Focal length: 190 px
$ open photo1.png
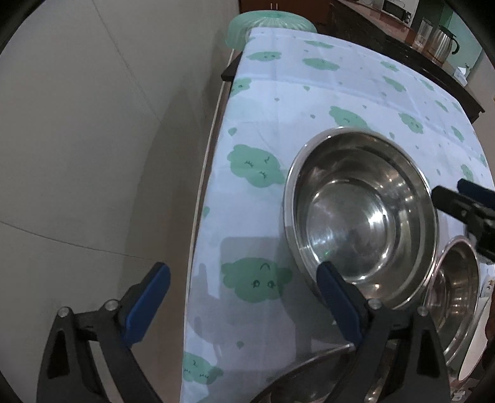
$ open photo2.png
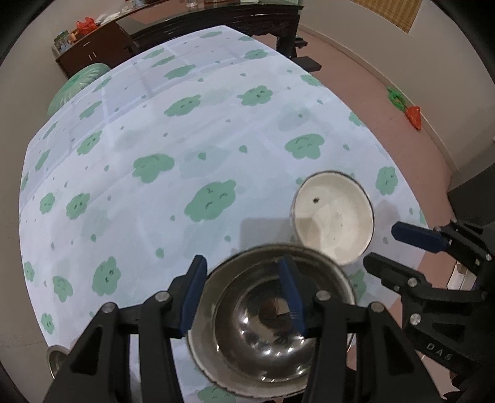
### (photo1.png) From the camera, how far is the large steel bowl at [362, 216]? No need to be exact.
8 inches.

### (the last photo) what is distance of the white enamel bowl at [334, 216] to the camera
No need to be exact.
9 inches.

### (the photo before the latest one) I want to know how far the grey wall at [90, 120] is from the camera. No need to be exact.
10 inches.

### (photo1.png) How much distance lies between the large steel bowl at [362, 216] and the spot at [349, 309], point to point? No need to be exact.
6 inches.

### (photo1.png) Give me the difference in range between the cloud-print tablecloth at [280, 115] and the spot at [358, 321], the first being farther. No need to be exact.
7 inches.

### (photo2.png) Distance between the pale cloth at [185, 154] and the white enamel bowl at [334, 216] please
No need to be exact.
9 inches.

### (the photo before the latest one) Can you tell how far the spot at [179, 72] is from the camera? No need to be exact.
22 inches.

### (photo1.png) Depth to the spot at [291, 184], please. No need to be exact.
6 inches.

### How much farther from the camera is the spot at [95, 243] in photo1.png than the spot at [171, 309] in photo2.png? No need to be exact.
9 inches.

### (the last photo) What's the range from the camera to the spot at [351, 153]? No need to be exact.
10 inches.

